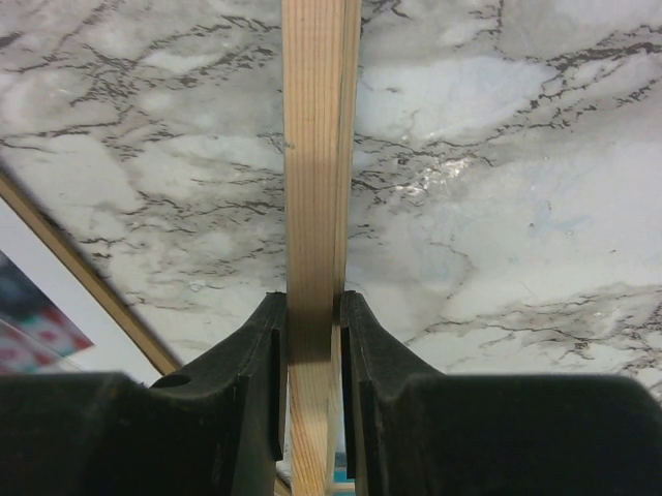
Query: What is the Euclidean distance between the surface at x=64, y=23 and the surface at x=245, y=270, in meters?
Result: It's about 0.096 meters.
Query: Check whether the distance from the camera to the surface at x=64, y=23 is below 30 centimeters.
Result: Yes.
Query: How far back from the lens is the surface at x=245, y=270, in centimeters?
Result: About 16.0 centimeters from the camera.
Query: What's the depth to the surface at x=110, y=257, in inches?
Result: Maybe 6.1 inches.
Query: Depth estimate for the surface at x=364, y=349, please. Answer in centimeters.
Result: Roughly 9.1 centimeters.
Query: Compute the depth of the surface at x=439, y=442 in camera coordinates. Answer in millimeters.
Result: Somewhere near 33 millimeters.
